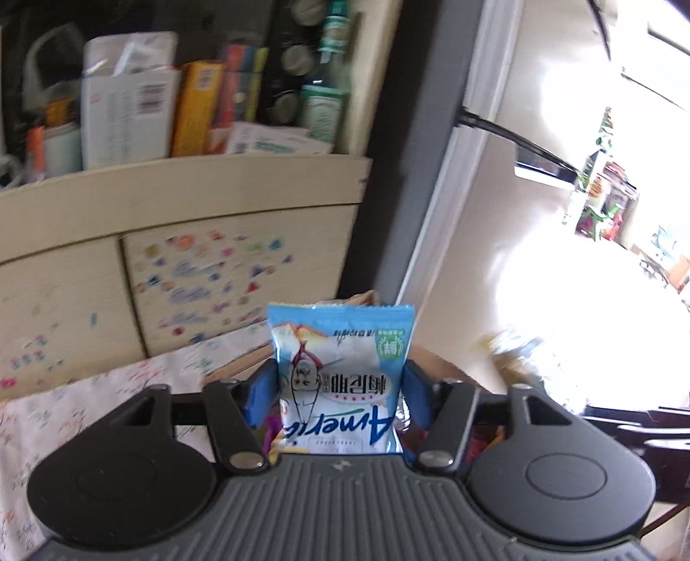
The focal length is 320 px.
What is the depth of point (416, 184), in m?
0.41
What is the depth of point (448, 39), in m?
0.29
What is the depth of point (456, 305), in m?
0.48
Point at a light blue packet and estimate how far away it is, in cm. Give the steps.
Pixel: (315, 343)
Endpoints: (279, 378), (401, 380)
Size in the image = sqrt((401 - 279)^2 + (380 - 378)^2) = 122 px
Real size ≈ 5.2 cm
Depth = focal length * real size / size in the image = 320 * 5.2 / 122 = 13.6 cm
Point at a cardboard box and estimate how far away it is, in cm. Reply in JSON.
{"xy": [128, 111], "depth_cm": 17.7}
